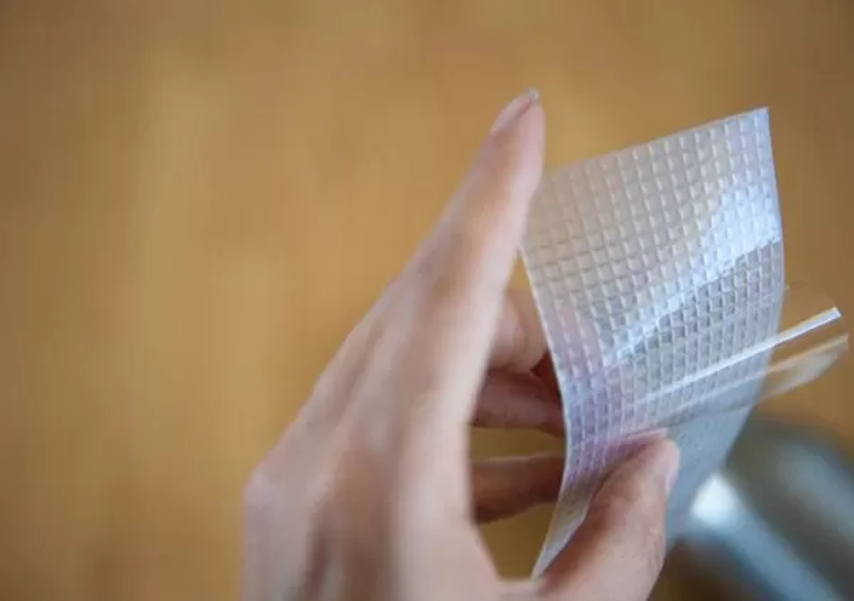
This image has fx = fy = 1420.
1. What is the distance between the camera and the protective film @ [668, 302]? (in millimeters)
305 millimeters
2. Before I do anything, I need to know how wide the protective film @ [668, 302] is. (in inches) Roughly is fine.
3 inches
